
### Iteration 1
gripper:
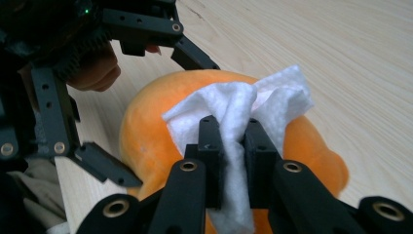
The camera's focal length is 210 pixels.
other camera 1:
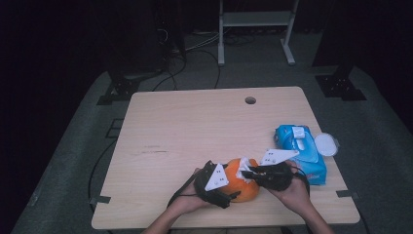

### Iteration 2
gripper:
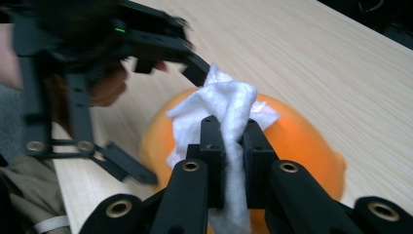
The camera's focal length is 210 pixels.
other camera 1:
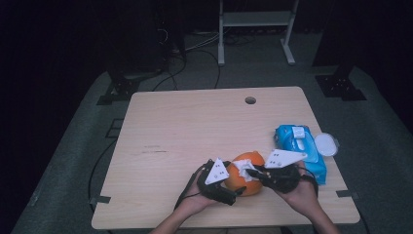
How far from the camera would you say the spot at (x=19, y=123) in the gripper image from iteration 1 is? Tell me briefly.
Around 0.110 m.
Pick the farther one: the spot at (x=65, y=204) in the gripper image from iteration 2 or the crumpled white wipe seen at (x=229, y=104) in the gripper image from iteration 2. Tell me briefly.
It's the spot at (x=65, y=204) in the gripper image from iteration 2.
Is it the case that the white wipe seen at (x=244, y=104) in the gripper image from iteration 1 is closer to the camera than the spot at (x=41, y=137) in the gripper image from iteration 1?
yes
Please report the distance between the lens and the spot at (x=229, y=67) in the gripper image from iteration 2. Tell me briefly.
The spot at (x=229, y=67) in the gripper image from iteration 2 sits about 0.334 m away.
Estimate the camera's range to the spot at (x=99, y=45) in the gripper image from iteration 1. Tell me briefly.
Close to 0.135 m.
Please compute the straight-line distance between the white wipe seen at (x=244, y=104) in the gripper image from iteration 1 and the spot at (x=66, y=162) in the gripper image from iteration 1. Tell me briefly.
Looks like 0.202 m.
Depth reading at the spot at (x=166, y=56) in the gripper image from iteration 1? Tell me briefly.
0.302 m.
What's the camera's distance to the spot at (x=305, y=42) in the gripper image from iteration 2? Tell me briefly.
The spot at (x=305, y=42) in the gripper image from iteration 2 sits about 0.391 m away.
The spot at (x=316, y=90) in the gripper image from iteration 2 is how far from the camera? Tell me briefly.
About 0.314 m.
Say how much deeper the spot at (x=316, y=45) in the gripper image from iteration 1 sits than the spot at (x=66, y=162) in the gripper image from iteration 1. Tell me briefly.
About 0.090 m further away.
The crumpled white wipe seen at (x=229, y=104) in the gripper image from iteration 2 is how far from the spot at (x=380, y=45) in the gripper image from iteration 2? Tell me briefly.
0.464 m
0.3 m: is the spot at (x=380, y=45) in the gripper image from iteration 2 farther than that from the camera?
yes
